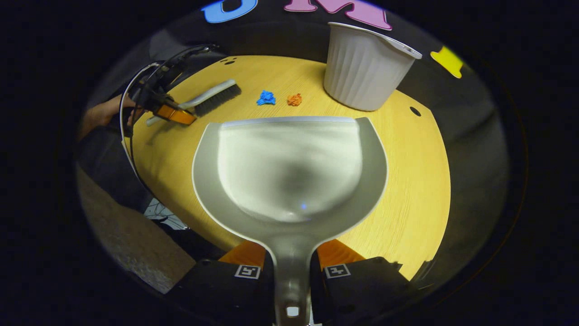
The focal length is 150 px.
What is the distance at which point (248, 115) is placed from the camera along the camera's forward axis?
0.302 m

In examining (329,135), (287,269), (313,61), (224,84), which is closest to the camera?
(287,269)

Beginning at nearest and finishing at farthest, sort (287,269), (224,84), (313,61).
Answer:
(287,269), (224,84), (313,61)

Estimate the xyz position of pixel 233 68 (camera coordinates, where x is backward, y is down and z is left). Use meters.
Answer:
(-0.448, -0.477, 0.244)

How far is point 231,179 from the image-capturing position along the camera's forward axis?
0.571 ft

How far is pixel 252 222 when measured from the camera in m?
0.141

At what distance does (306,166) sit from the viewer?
177 millimetres

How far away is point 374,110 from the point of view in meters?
0.319

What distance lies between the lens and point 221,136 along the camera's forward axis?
7.34 inches

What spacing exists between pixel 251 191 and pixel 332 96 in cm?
32.5

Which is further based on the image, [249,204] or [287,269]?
[249,204]

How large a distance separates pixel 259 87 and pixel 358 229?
0.458m

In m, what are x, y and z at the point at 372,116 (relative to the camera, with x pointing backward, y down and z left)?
(-0.308, -0.147, -0.212)

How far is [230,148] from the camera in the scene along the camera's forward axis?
0.185 metres

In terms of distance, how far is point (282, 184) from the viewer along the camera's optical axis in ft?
0.568

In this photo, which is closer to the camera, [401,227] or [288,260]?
[288,260]

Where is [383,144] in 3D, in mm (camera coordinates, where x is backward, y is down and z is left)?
(-267, -55, -205)

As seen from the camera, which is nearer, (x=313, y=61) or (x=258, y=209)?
(x=258, y=209)

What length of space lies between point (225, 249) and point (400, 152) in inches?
16.08

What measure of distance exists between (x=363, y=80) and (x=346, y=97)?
0.237ft

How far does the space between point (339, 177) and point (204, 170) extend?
164 mm

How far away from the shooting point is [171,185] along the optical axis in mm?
228

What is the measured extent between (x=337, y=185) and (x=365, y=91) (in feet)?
0.839
